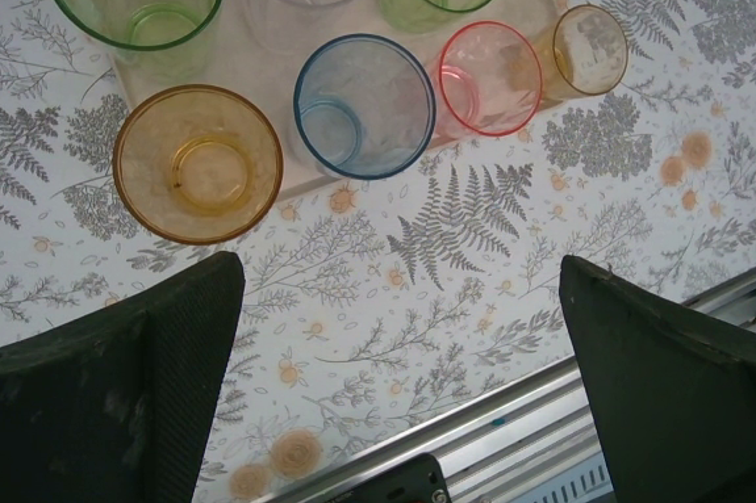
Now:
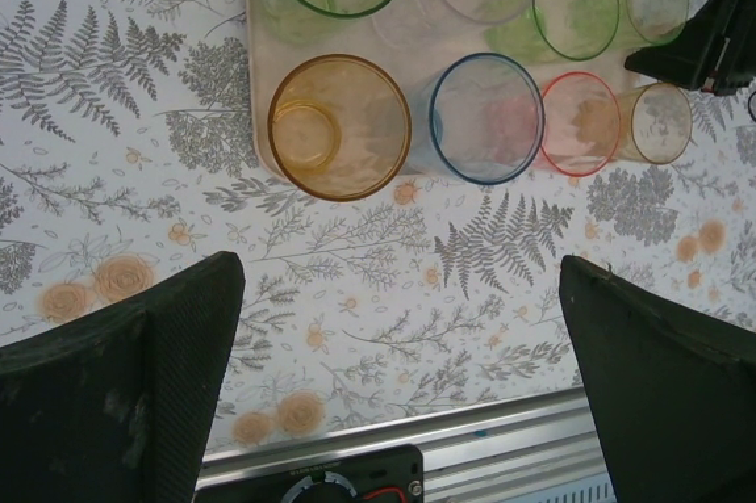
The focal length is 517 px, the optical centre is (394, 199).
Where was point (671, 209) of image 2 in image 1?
[642, 134]
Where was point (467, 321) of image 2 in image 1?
[448, 312]
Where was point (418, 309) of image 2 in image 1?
[391, 314]
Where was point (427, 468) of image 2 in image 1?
[449, 473]
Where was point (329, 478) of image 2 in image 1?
out of view
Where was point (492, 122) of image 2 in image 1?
[393, 105]
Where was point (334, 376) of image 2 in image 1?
[321, 406]
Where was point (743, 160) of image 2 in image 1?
[710, 60]
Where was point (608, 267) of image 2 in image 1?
[588, 214]
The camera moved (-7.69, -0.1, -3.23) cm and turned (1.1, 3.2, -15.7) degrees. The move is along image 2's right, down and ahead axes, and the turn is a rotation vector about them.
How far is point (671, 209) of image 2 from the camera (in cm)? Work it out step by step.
Match in image 1: (642, 134)
Lens distortion: small
Corrected for the turn = (642, 134) rotated by (-1.1, -3.2, 15.7) degrees = (614, 209)
Shift in x = 614 - 671 = -57 px
Pixels from centre = 614 - 394 = 220 px
Depth = (focal length * move right - pixels from centre * move ahead) / shift = (517 * (-7.69) - 220 * (-3.23)) / (-57) = (-3975.73 - (-710.6)) / (-57) = -3265.13 / (-57) = 57.3 cm
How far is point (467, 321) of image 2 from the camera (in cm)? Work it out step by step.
Match in image 1: (448, 312)
Lens distortion: small
Corrected for the turn = (448, 312) rotated by (-1.1, -3.2, 15.7) degrees = (386, 329)
Shift in x = 386 - 467 = -81 px
Pixels from centre = 386 - 394 = -8 px
Depth = (focal length * move right - pixels from centre * move ahead) / shift = (517 * (-7.69) - (-8) * (-3.23)) / (-81) = (-3975.73 - 25.84) / (-81) = -4001.57 / (-81) = 49.4 cm
